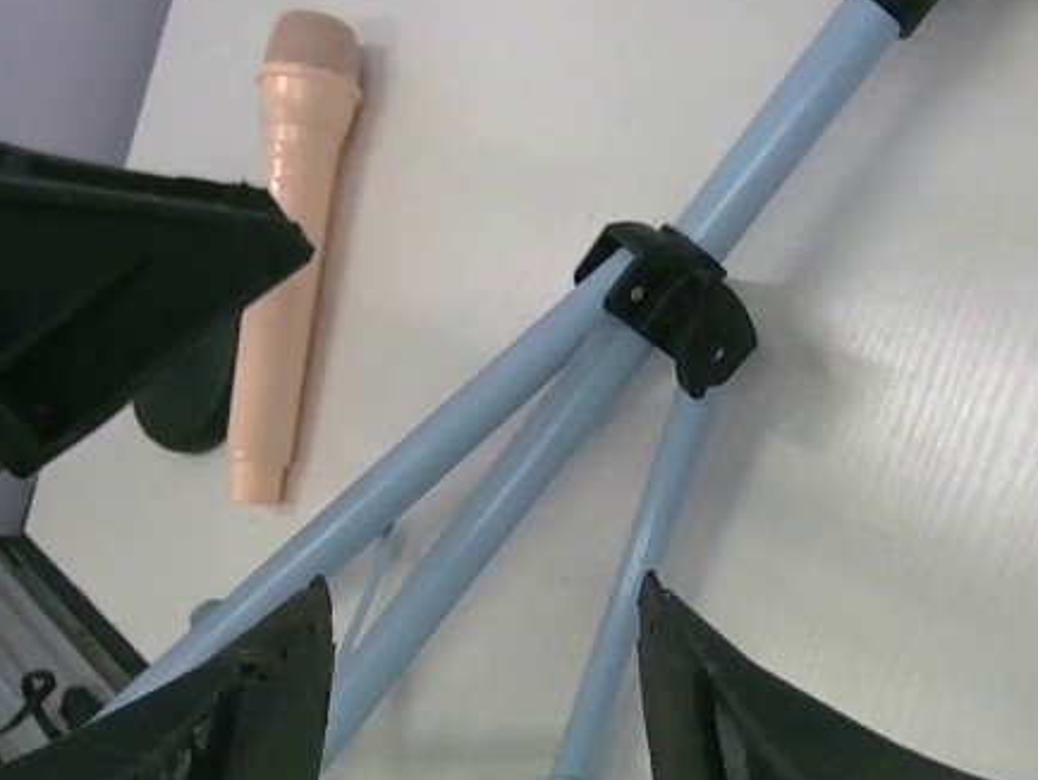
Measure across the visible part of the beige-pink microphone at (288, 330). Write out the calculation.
Physical size ≈ 23.0 cm
Edges: (273, 503), (316, 12)
Size in pixels = √((316 - 273)² + (503 - 12)²) = 493 px
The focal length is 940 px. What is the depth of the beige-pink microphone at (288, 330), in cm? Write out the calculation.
Distance from the camera = focal length · physical size / size in pixels = 940 · 23.0 / 493 = 43.9 cm
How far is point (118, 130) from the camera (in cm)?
65.9
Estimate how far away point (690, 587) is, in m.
0.321
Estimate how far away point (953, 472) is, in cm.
27.1
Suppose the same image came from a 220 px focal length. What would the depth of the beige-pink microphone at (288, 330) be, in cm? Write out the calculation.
Distance from the camera = focal length · physical size / size in pixels = 220 · 23.0 / 493 = 10.3 cm
